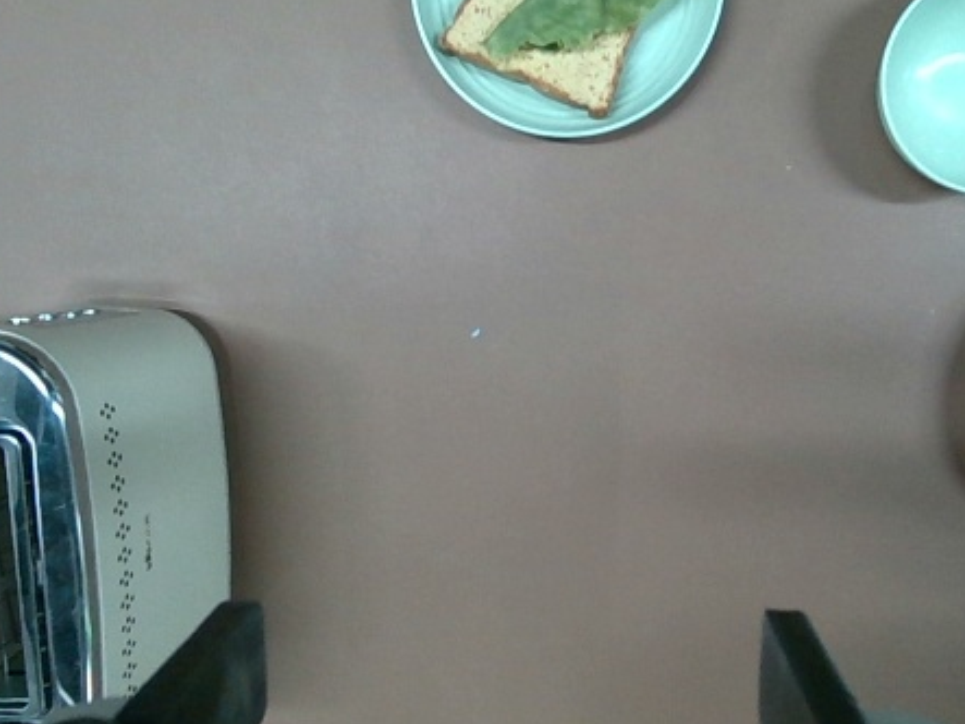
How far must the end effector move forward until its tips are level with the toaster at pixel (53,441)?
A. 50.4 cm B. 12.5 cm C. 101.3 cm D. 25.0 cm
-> D
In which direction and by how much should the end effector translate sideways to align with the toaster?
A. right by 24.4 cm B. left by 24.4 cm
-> B
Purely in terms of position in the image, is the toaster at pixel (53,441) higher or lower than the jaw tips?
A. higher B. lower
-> A
